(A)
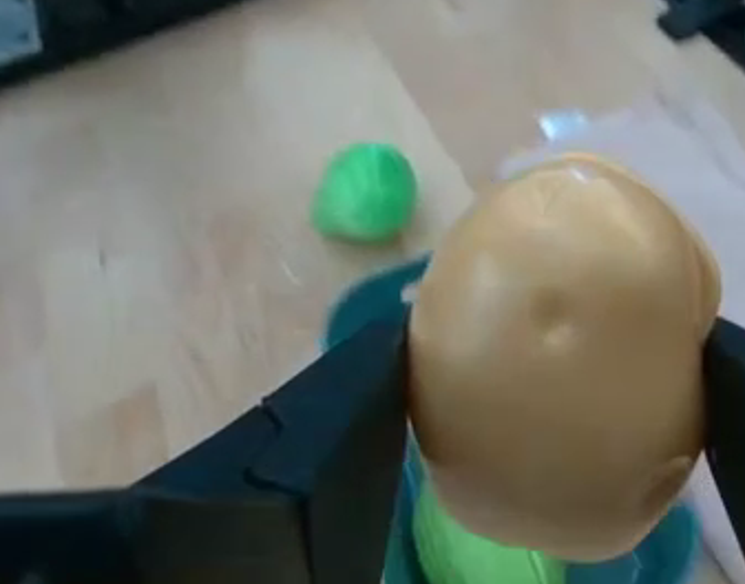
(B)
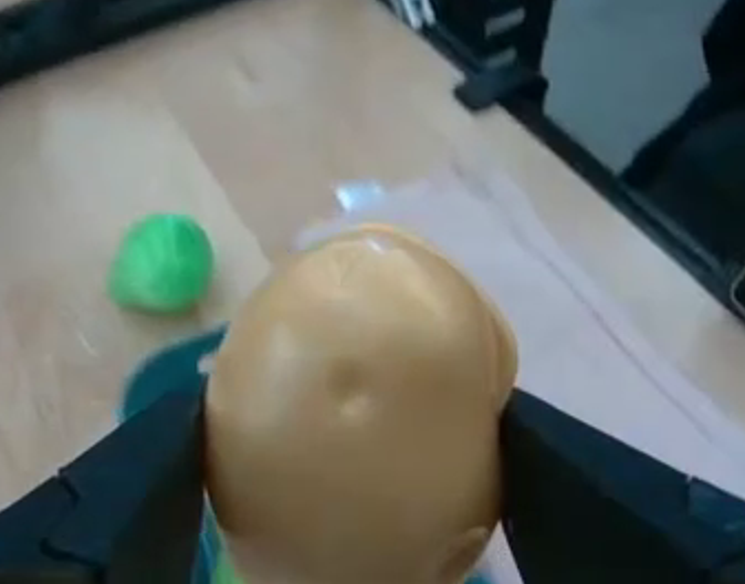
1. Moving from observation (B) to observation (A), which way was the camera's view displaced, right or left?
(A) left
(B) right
A
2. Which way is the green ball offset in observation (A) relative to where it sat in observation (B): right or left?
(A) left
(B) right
B
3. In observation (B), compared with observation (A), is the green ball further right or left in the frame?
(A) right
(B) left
B
